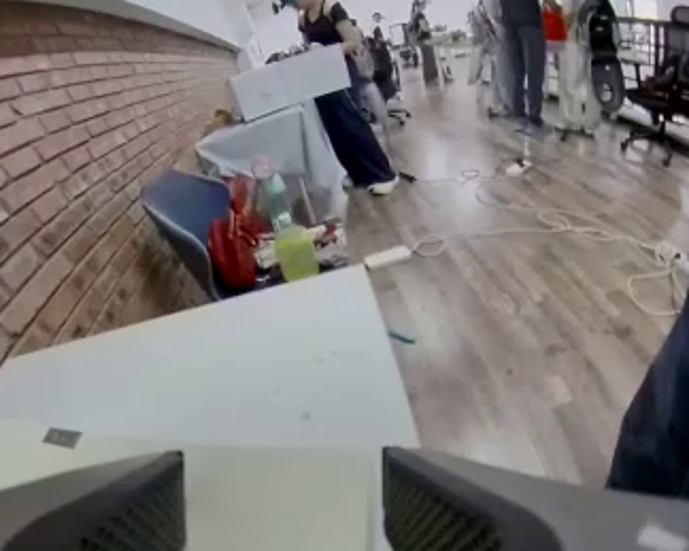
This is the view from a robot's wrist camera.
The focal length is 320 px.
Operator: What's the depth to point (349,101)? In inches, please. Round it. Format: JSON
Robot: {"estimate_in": 73}
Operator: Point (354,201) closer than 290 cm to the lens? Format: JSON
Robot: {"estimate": true}
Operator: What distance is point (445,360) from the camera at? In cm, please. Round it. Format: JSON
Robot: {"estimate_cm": 109}
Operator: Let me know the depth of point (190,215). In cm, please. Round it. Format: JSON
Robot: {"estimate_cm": 85}
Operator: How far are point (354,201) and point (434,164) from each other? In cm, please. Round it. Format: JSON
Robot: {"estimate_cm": 74}
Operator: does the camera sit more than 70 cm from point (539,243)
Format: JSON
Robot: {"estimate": true}
